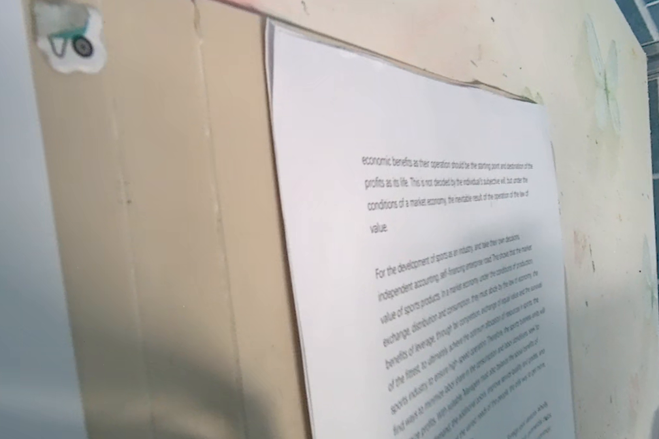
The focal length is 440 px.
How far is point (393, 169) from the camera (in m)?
0.15
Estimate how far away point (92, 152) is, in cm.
8.3
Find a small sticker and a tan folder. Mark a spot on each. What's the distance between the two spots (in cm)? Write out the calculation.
Small sticker: pixel (70, 36), depth ≈ 8.1 cm
Tan folder: pixel (153, 204), depth ≈ 9.1 cm
Offset in the image plane ≈ 3.1 cm
Depth offset = 9.1 - 8.1 = 1.0 cm
Total distance = √(offset in the image plane² + depth offset²) = √(3.1² + 1.0²) = 3.3 cm
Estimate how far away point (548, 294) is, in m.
0.25
